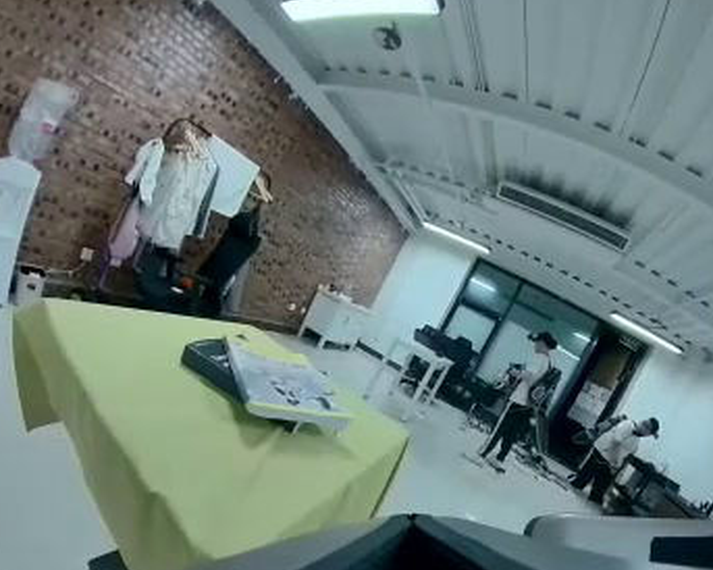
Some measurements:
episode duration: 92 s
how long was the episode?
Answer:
The episode lasted 92 s.
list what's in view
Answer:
A covered table with a book on a dark item, a clothes rack, a black chair, white tables, two people in caps, a brick wall, ceiling lights and a vent.
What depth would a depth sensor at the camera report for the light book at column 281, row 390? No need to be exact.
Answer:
0.5 metres
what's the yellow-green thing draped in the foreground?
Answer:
a tablecloth over a table
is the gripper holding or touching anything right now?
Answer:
nothing that I can see
